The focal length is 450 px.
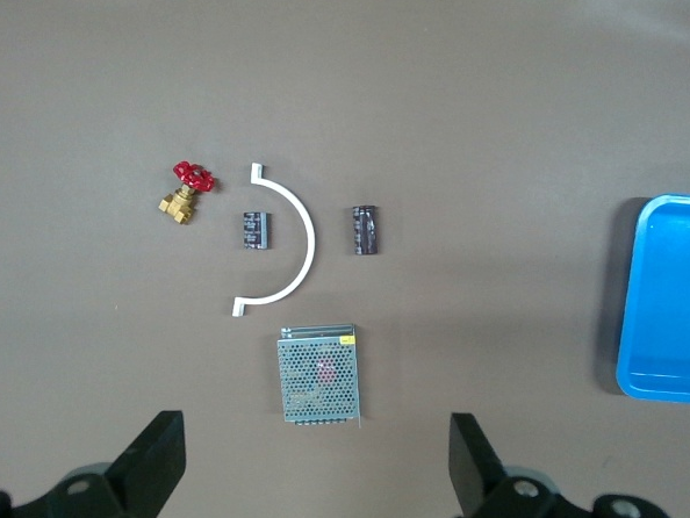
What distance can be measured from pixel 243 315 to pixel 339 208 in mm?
193

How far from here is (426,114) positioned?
0.579m

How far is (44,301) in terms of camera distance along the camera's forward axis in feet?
1.991

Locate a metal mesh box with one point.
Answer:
(318, 373)

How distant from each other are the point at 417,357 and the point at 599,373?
0.250 m

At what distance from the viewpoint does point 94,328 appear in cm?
61.0

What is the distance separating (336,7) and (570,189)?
380 mm

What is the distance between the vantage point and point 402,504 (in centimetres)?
62.6

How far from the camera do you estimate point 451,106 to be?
1.893 ft

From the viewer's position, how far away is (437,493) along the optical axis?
24.57 inches

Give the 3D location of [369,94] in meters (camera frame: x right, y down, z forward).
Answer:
(0.032, -0.210, 0.577)

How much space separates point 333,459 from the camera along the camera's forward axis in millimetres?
622

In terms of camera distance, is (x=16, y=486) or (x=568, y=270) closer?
(x=568, y=270)

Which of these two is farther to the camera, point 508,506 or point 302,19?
point 302,19

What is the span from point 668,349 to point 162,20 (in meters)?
0.793

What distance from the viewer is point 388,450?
24.38 inches

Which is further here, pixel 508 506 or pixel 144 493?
pixel 144 493

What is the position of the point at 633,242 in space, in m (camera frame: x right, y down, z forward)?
(0.378, -0.022, 0.585)
